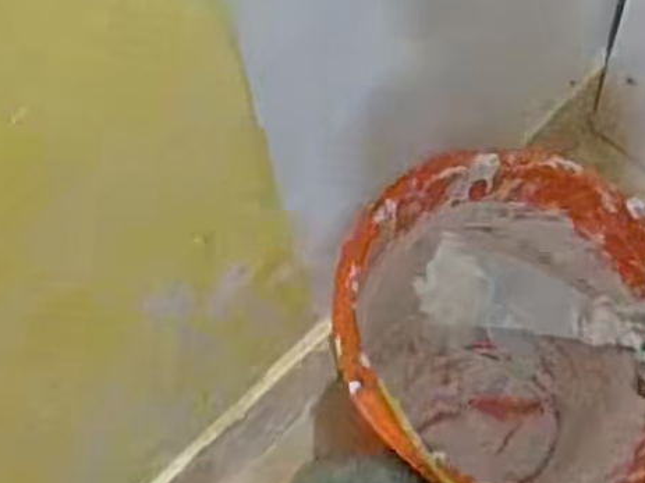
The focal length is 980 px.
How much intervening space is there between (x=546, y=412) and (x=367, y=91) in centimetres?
37.1

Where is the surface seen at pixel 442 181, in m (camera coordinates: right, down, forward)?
(0.091, -0.045, 0.736)

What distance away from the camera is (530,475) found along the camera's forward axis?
2.728ft

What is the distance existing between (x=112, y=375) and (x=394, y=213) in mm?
229

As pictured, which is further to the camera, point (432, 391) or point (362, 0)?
point (432, 391)

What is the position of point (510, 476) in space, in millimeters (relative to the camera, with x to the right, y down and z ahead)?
(163, 204, 835)

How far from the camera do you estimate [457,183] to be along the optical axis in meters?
0.75

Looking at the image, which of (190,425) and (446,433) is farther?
(446,433)

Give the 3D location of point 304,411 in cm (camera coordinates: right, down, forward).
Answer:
(-1.5, 15.0, 86.9)

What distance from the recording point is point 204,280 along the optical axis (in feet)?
1.99

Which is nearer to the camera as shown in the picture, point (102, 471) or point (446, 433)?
point (102, 471)

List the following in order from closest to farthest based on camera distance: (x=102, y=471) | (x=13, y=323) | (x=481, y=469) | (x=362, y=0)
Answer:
1. (x=13, y=323)
2. (x=362, y=0)
3. (x=102, y=471)
4. (x=481, y=469)

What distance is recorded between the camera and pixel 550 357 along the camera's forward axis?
0.87 meters

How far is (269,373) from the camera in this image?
30.68 inches

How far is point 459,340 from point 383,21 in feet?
1.14

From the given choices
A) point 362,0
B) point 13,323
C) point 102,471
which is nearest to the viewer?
point 13,323

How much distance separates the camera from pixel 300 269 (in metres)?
0.69

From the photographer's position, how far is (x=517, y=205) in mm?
789

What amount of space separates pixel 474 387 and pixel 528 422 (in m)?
0.06

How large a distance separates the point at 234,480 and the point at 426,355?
198 mm

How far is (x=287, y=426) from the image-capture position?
2.833 feet

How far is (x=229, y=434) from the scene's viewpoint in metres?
0.80

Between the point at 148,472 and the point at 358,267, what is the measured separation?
8.68 inches
